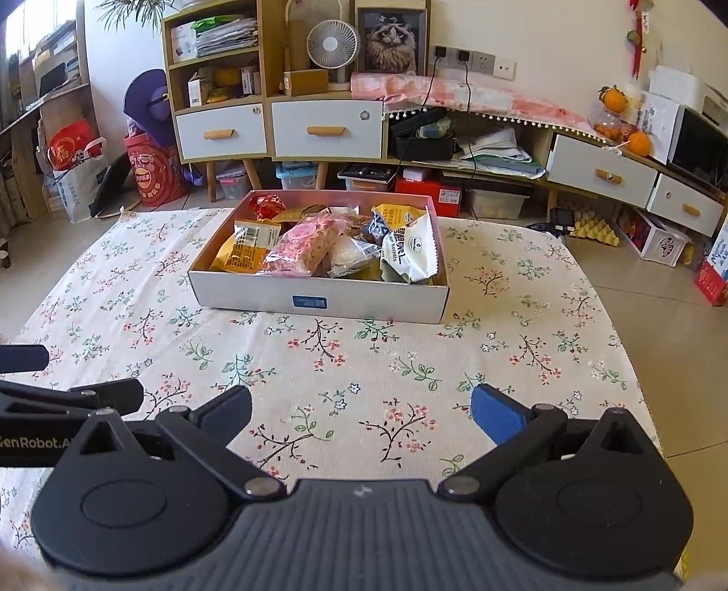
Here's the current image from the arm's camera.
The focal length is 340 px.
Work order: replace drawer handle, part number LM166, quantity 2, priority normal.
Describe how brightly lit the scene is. The room is well lit, with the table and most objects clearly visible.
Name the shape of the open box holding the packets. A shallow rectangle
Say the depth of the white packet at (410, 250). (in centimeters) Number only. 28.5
How far is the yellow bag at (248, 248) from me, looking through this camera? (in centimeters) Number only. 31.6
How wide is the white packet at (410, 250) where the fingers would close on it? (in centimeters) Number only. 4.9
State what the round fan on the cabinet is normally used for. It is normally used to move air and cool people in a room.
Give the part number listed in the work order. The part number listed is LM166.
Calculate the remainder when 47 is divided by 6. The remainder is 5.
